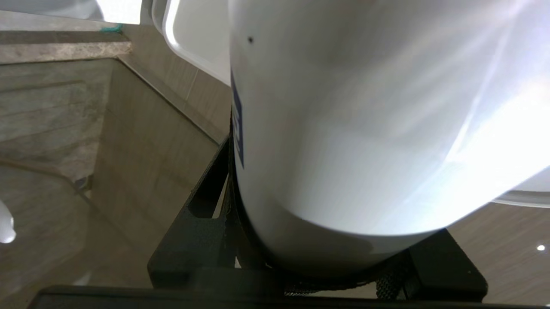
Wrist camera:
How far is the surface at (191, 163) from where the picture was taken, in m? 0.793 m
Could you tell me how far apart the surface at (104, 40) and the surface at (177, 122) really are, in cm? 25.8 cm
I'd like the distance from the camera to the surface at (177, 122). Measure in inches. 29.6 in
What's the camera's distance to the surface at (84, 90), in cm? 73.1 cm
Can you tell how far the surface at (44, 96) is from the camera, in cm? 66.2 cm
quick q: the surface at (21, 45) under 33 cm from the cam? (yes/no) no
